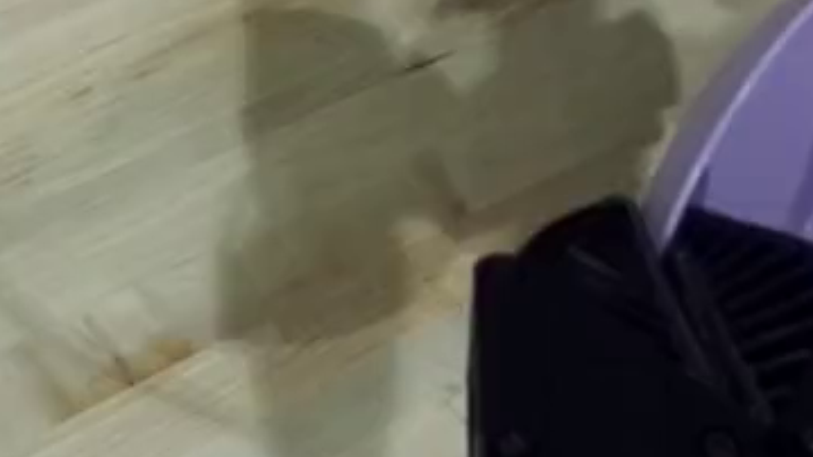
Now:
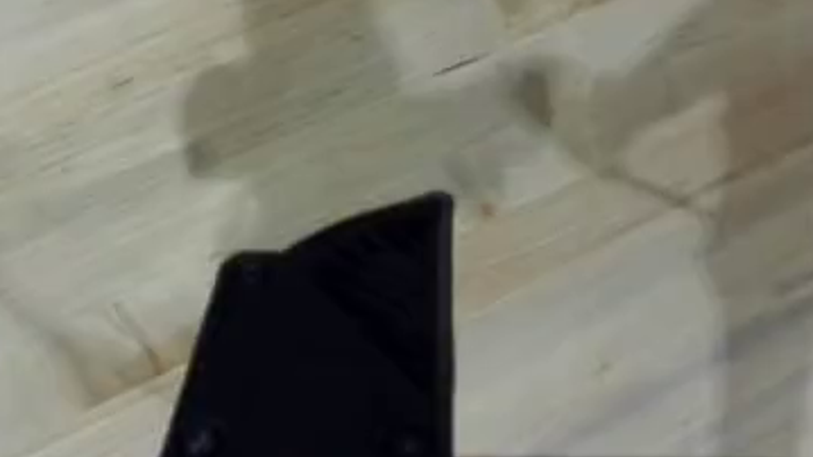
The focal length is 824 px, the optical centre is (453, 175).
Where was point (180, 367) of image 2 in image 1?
[155, 377]
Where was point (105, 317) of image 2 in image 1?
[73, 329]
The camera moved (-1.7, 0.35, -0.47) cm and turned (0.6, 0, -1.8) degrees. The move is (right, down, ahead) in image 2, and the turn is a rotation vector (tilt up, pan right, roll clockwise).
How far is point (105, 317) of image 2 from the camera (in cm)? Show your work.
Same point in image 1: (73, 329)
Lens distortion: small
Corrected for the turn = (73, 329) rotated by (-0.6, 0, 1.8) degrees = (67, 326)
Disparity in x = 67 - 105 = -38 px
Pixels from centre = 67 - 453 = -386 px
Depth = (focal length · move right - pixels from centre · move ahead) / disparity = (824 · (-1.7) - (-386) · (-0.47)) / (-38) = (-1400.8 - 181.42) / (-38) = -1582.22 / (-38) = 41.6 cm
